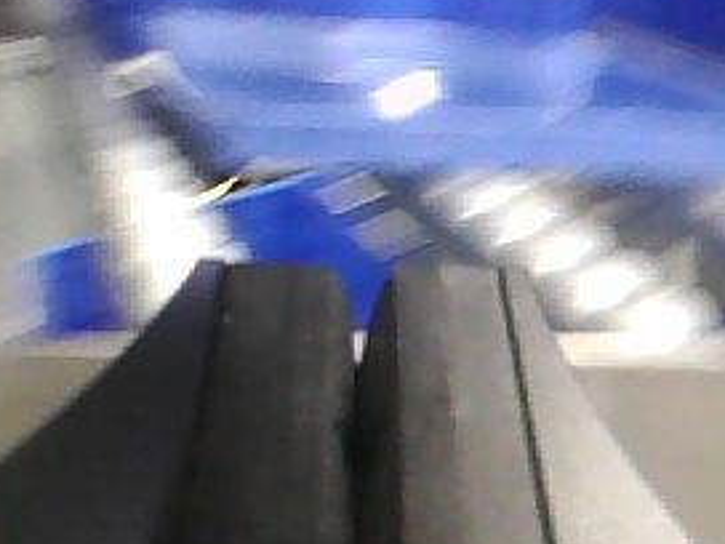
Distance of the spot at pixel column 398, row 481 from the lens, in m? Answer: About 0.090 m
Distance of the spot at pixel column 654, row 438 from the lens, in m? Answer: About 0.378 m
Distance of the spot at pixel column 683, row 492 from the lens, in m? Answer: About 0.383 m
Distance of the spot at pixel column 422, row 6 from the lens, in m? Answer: About 0.864 m
